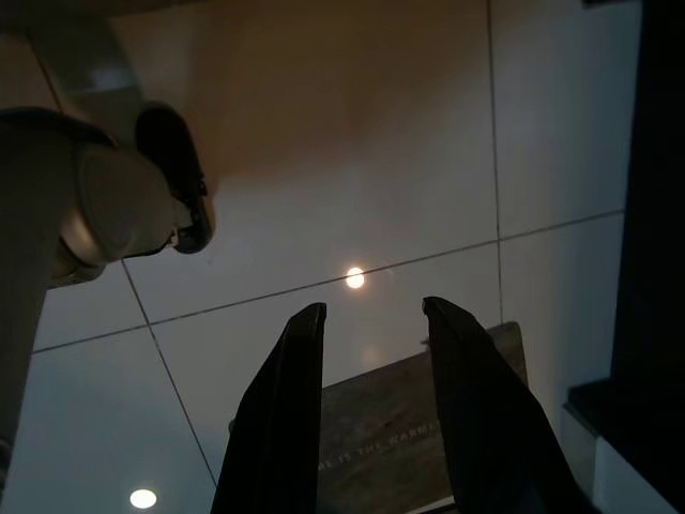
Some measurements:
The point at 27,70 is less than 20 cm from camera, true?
No
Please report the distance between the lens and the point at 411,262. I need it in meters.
0.639
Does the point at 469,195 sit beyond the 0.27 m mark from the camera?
Yes
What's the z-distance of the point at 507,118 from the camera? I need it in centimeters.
58.3
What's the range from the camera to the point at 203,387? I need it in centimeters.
65.7
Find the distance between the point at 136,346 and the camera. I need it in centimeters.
62.2
